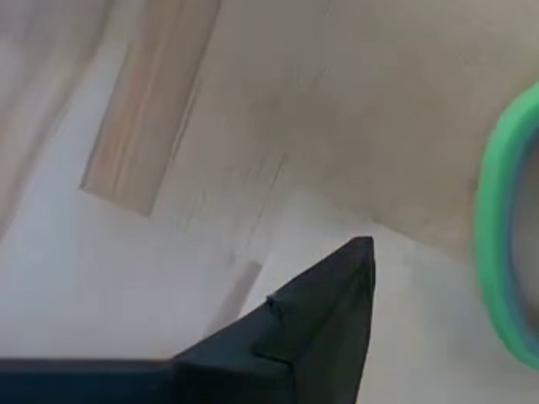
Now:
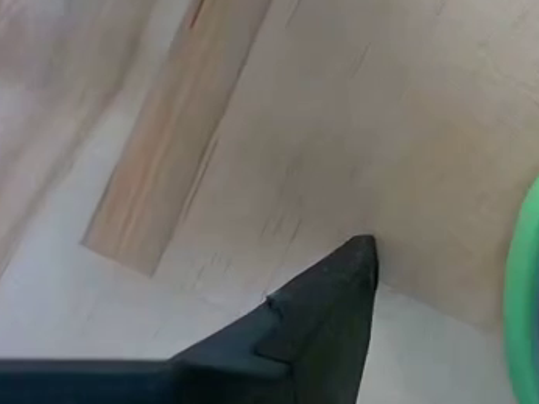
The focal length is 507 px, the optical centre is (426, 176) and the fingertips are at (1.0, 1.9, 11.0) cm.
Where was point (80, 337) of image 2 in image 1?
[86, 283]
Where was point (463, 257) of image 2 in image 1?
[434, 185]
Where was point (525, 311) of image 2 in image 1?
[494, 244]
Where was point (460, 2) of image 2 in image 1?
out of view
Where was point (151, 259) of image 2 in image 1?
[147, 198]
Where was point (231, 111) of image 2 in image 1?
[210, 55]
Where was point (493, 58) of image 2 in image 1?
out of view
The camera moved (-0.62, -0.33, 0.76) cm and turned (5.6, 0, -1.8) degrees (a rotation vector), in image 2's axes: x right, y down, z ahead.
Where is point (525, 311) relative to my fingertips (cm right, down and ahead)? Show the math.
Same point in image 1: (494, 244)
Lens distortion: small
Without the rotation = (494, 244) rotated by (-5.6, 0, 1.8) degrees = (492, 297)
Parallax in x = 492 - 525 = -33 px
Pixels from centre = 492 - 426 = 66 px
Depth = (focal length · move right - pixels from centre · move ahead) / parallax = (507 · (-0.62) - 66 · 0.76) / (-33) = (-314.34 - 50.16) / (-33) = -364.5 / (-33) = 11.0 cm
Right of the camera = (x - centre x) · depth / focal length = (525 - 426) · 11.0 / 507 = 2.1 cm
Down from the camera = (y - centre y) · depth / focal length = (311 - 176) · 11.0 / 507 = 2.9 cm
Offset = (right, down, depth) - fingertips = (2.1, 2.9, 11.0) - (1.0, 1.9, 11.0) = (1.1, 1.0, 0.0) cm
Between the fingers? yes
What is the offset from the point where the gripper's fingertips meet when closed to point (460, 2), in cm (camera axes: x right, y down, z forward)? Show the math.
Same point in image 1: out of view, so can't triangulate
Estimated depth ≈ 10.1 cm
Right of the camera = (x - centre x) · depth / focal length = (460 - 426) · 10.1 / 507 = 0.7 cm
Down from the camera = (y - centre y) · depth / focal length = (2 - 176) · 10.1 / 507 = -3.5 cm
Offset = (right, down, depth) - fingertips = (0.7, -3.5, 10.1) - (1.0, 1.9, 11.0) = (-0.3, -5.4, -0.9) cm
Between the fingers? no
